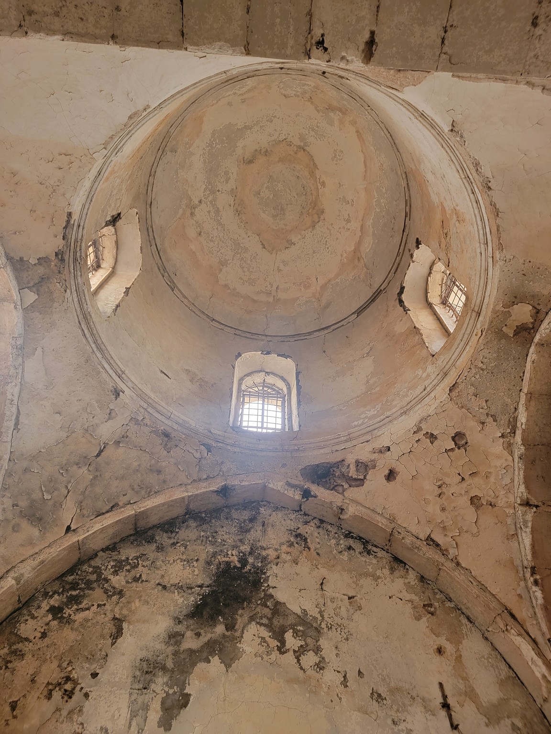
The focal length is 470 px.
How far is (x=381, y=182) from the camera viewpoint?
764cm

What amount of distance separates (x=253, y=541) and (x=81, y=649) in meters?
2.14

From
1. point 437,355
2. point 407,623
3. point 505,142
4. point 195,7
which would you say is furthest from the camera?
point 437,355

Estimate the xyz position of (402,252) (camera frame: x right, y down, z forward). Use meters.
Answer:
(1.97, -1.79, 7.38)

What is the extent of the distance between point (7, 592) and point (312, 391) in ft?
15.0

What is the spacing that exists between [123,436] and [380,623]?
3.67 m

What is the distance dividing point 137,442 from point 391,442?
10.6 ft

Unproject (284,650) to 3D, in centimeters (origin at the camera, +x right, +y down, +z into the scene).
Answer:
(9, 286, 478)

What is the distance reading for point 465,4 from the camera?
309 centimetres

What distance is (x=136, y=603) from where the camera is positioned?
5.00 metres

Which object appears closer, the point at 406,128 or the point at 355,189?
the point at 406,128

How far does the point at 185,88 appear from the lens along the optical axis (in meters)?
4.57

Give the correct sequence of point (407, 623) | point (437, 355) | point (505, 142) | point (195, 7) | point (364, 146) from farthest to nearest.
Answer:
point (364, 146), point (437, 355), point (407, 623), point (505, 142), point (195, 7)

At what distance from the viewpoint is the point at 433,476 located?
580 cm

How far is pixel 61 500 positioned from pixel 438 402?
4.62 metres

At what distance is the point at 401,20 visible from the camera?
314cm

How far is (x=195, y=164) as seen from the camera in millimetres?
7938

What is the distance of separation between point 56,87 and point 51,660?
5.04 meters

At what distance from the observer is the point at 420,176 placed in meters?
6.48

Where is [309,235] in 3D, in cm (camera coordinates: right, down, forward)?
(61, -238, 857)

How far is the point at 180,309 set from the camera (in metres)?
7.70

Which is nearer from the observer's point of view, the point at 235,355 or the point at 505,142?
the point at 505,142
